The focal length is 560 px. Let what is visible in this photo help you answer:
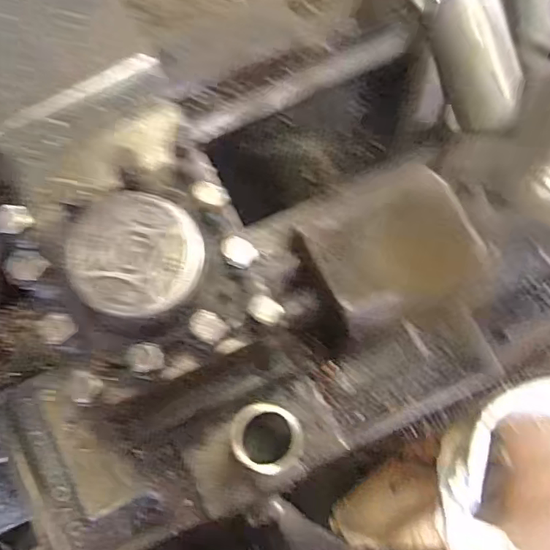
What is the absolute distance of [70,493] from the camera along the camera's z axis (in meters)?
0.500

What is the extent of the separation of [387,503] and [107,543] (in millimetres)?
748

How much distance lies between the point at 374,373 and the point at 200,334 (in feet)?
0.928

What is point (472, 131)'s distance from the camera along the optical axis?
416 mm

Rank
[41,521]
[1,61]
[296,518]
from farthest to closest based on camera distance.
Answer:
[296,518]
[1,61]
[41,521]

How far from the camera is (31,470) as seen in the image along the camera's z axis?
503 millimetres

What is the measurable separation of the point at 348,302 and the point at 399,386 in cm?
13.6

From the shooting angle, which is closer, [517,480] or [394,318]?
[394,318]

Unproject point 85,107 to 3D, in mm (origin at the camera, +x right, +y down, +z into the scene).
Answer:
(-194, -164, 582)

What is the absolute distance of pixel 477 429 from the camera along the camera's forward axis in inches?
35.78

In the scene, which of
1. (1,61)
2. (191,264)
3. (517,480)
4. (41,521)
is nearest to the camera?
(191,264)

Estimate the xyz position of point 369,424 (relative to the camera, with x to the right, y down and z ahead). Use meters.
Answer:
(0.090, 0.151, 0.550)

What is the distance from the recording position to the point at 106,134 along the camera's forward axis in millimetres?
592

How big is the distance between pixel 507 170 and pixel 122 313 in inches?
10.51

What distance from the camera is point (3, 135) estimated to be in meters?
0.561

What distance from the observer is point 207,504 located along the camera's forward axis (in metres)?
0.503

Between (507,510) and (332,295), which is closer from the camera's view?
(332,295)

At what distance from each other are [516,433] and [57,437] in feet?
3.509

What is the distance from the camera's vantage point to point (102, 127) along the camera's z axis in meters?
0.590

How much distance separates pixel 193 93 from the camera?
660mm

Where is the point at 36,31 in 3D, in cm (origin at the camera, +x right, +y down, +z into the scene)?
(-25.1, -24.7, 60.3)

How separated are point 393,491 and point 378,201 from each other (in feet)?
2.568
